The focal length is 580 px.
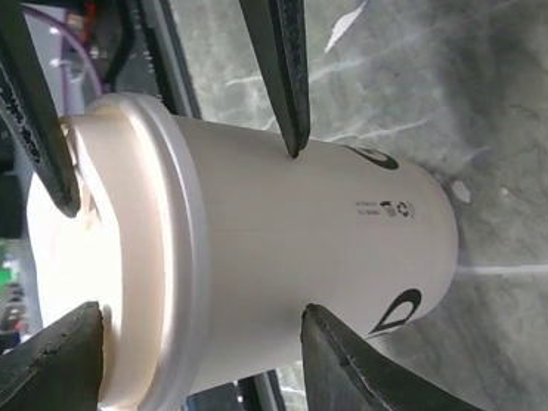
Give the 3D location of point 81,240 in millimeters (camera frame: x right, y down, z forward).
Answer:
(-49, 9, 145)

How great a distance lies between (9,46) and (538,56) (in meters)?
0.14

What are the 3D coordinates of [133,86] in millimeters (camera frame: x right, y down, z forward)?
(-101, -85, 417)

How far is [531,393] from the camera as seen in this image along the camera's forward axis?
0.572 ft

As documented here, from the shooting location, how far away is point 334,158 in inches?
6.81

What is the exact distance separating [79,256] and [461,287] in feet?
0.40

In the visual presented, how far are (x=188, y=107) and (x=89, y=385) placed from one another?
9.94 inches

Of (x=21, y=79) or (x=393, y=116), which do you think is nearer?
(x=21, y=79)

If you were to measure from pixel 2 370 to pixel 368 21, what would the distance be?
0.18m

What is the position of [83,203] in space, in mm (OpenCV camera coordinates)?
(-48, -1, 142)

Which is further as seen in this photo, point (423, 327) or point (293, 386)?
point (293, 386)

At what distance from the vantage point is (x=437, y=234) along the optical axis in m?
0.18

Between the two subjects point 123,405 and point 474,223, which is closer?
point 123,405

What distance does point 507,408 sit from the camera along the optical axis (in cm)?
18.1

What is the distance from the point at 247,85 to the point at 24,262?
0.57 meters

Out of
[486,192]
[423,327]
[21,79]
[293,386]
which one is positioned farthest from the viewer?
[293,386]

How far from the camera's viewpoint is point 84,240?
5.67 inches

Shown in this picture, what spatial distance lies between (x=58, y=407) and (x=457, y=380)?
139 millimetres

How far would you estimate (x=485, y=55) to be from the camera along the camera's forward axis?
7.40 inches

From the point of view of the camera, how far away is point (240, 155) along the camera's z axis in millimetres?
146

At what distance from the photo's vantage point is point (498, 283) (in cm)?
18.4

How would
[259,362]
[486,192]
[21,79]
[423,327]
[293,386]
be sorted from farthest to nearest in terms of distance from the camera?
[293,386], [423,327], [486,192], [259,362], [21,79]

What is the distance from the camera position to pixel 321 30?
25.1cm
